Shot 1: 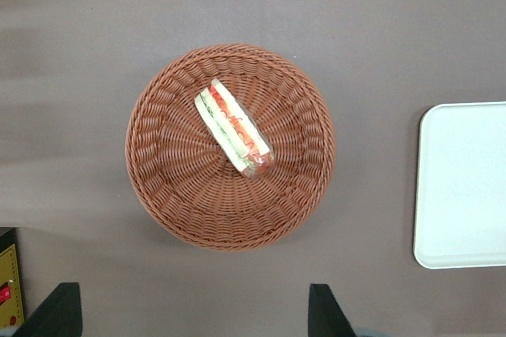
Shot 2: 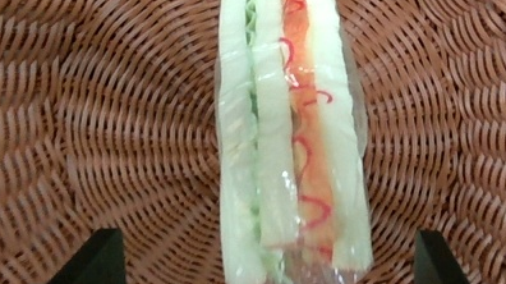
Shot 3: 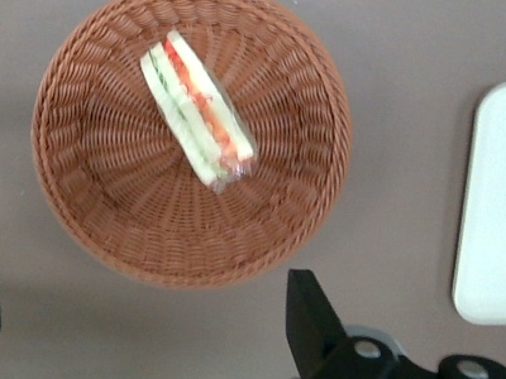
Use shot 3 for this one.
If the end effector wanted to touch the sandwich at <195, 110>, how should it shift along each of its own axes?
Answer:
It's 0.9 inches to the right, 0.8 inches up and 9.5 inches forward.
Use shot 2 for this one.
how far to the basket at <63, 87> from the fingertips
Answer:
Close to 6.5 inches.
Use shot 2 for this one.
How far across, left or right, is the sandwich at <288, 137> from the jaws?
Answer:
Maybe 0.2 inches to the right.
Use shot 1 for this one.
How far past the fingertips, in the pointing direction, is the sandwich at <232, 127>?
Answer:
About 13.5 inches.
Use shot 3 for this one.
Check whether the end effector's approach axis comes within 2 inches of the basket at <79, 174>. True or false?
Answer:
False
